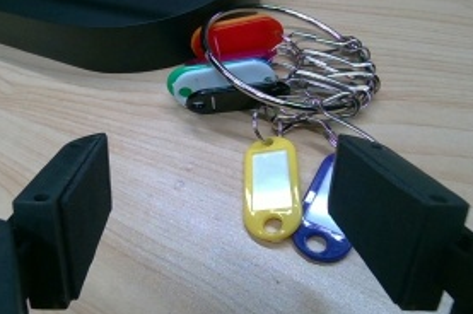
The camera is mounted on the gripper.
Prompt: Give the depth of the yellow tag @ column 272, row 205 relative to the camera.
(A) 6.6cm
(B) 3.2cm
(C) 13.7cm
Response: C

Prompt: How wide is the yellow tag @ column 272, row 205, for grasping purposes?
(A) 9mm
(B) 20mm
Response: B

